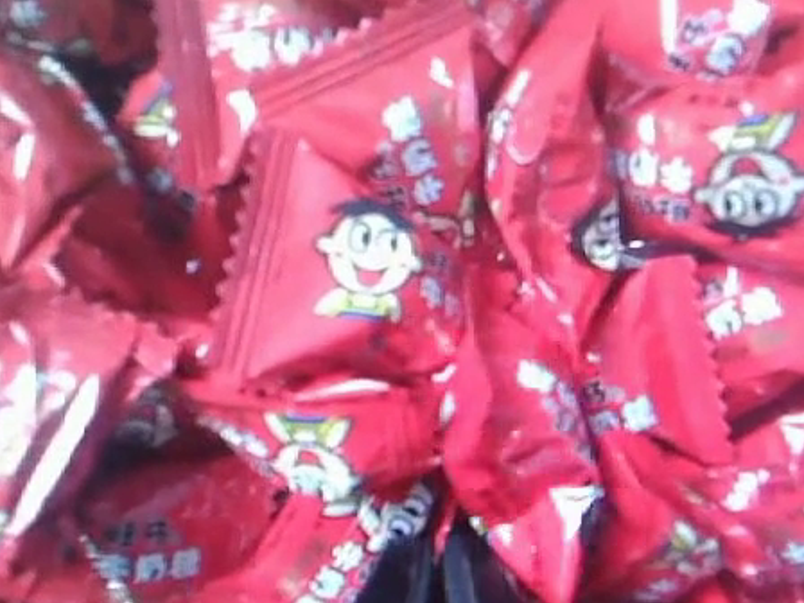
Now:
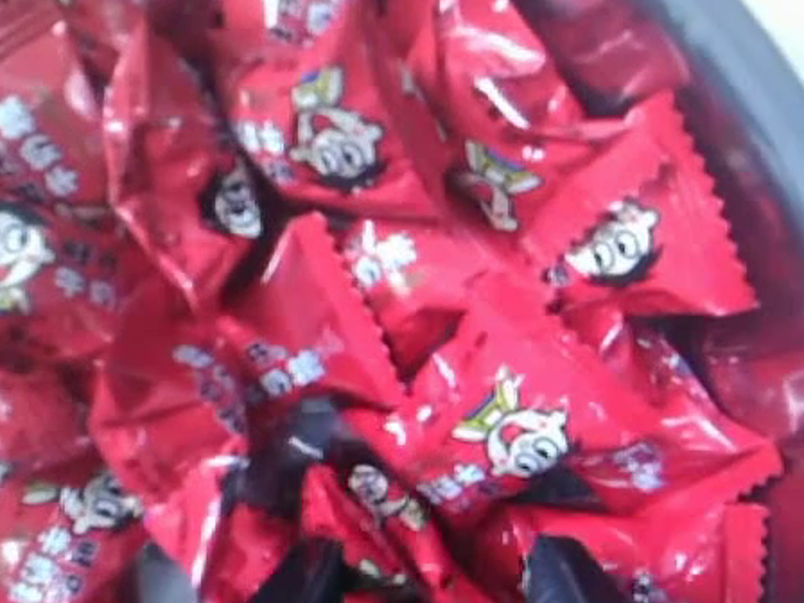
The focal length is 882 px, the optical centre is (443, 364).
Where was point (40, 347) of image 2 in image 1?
[395, 356]
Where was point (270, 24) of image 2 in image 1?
[668, 51]
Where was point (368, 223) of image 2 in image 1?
[732, 271]
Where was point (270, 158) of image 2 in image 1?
[665, 195]
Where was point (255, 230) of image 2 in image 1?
[612, 264]
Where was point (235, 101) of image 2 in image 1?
[629, 129]
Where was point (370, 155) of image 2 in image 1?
[786, 206]
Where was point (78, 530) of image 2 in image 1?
[371, 547]
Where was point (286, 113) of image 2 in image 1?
[706, 152]
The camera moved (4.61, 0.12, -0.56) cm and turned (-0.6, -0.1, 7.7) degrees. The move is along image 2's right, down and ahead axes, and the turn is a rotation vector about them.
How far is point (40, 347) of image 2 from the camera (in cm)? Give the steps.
Same point in image 1: (395, 356)
Lens distortion: small
With the camera's turn undone = (395, 356) rotated by (0.6, 0.1, -7.7) degrees = (395, 353)
Disparity in x = 395 - 40 = 355 px
Pixels from centre = 395 - 443 = -48 px
Depth = (focal length * move right - pixels from centre * move ahead) / disparity = (882 * 4.61 - (-48) * (-0.56)) / 355 = (4066.02 - 26.88) / 355 = 4039.14 / 355 = 11.4 cm
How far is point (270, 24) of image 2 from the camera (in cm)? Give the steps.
Same point in image 1: (668, 51)
Lens distortion: small
With the camera's turn undone = (668, 51) rotated by (0.6, 0.1, -7.7) degrees = (626, 13)
Disparity in x = 626 - 270 = 356 px
Pixels from centre = 626 - 443 = 183 px
Depth = (focal length * move right - pixels from centre * move ahead) / disparity = (882 * 4.61 - 183 * (-0.56)) / 356 = (4066.02 - (-102.48)) / 356 = 4168.5 / 356 = 11.7 cm
